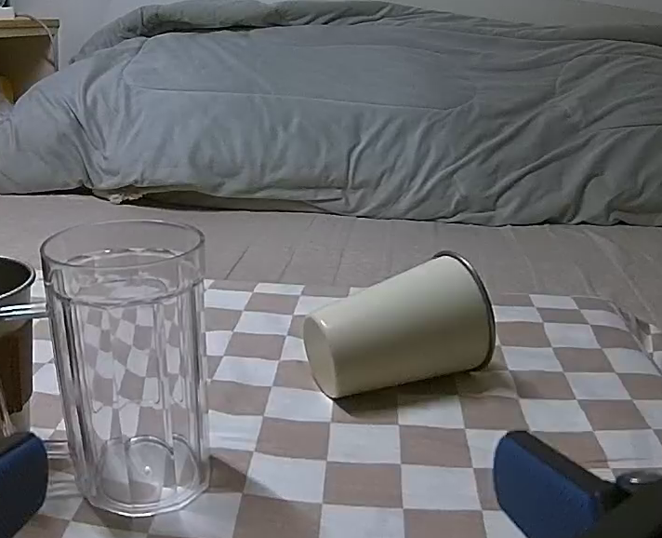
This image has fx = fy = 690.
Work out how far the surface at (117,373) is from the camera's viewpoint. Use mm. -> 293 millimetres from the camera.
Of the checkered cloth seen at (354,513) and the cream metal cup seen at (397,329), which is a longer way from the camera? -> The more distant is the cream metal cup.
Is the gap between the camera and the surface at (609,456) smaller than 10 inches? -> no
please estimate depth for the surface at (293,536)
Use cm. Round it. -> Close to 31 centimetres.
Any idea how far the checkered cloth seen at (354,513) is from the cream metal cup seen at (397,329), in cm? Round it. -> Around 13 centimetres.
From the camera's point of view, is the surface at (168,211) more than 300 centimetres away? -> no
